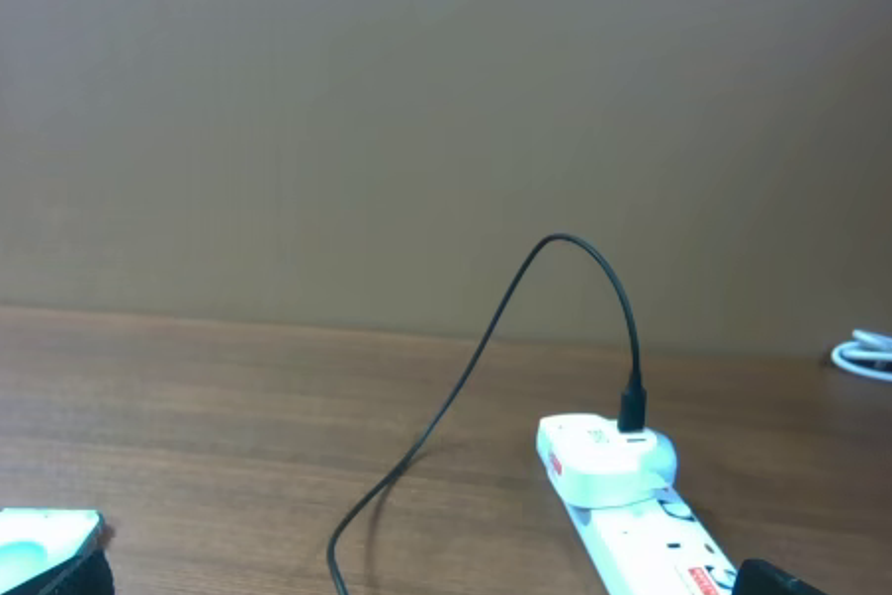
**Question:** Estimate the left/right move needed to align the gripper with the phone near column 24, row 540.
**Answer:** 221 millimetres to the left

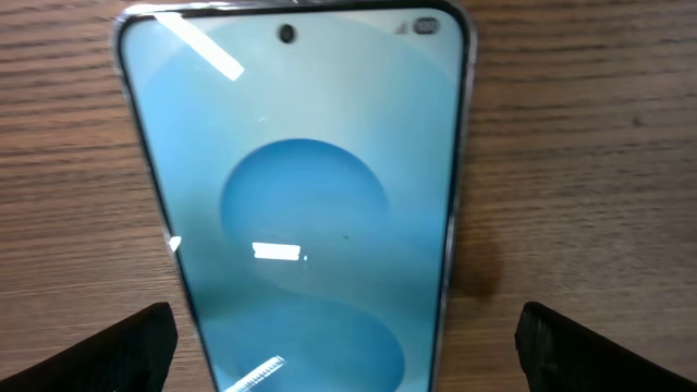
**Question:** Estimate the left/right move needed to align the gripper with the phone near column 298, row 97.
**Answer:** 10 millimetres to the left

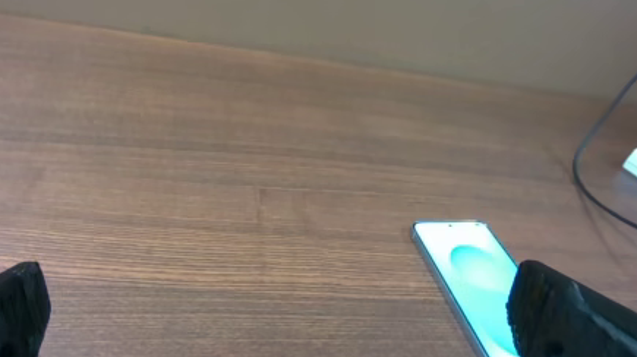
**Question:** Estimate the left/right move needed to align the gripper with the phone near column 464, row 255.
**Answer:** 138 millimetres to the right

